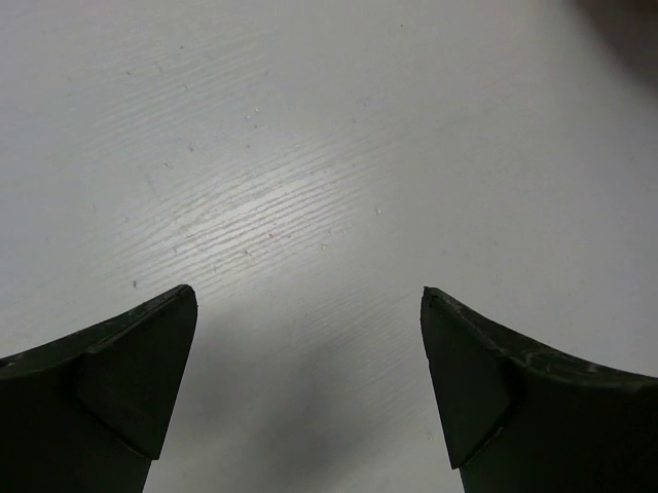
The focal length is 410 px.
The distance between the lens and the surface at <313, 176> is 266 mm.
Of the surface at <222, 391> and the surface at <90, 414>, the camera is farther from the surface at <222, 391>.
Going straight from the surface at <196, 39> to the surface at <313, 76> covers 79 mm.
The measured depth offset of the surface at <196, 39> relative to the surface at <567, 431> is 201 mm.
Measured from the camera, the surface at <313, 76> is 273 mm away.
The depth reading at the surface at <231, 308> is 248 mm.
